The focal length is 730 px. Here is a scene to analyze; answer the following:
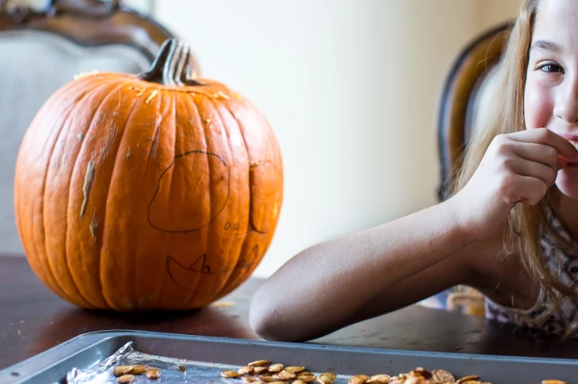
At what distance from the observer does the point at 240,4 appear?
2.25 metres

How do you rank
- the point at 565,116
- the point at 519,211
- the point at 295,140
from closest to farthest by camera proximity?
the point at 565,116, the point at 519,211, the point at 295,140

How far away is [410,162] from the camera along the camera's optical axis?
304 cm

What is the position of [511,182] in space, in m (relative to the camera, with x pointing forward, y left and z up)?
(0.72, -0.22, 0.01)

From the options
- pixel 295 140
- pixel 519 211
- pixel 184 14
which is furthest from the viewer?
pixel 295 140

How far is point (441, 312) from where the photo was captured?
0.87m

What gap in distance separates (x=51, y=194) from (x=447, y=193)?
0.66 metres

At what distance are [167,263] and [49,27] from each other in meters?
0.92

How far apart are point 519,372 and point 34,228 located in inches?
21.7

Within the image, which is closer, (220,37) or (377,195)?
(220,37)

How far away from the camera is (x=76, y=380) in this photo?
0.57m

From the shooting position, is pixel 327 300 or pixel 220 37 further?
pixel 220 37

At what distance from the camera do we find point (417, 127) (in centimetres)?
306

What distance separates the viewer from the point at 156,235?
0.79 metres

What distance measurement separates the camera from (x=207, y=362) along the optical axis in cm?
61

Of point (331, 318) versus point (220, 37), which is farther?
point (220, 37)

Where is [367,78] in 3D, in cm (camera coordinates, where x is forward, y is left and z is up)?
(280, -30, 44)

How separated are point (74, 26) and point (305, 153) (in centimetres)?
115

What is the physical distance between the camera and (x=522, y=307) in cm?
91

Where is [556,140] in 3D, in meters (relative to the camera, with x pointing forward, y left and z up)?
(0.74, -0.28, 0.05)

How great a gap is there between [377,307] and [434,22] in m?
2.37

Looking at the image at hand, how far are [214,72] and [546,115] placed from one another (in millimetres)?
1496

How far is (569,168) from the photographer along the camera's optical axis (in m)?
0.79
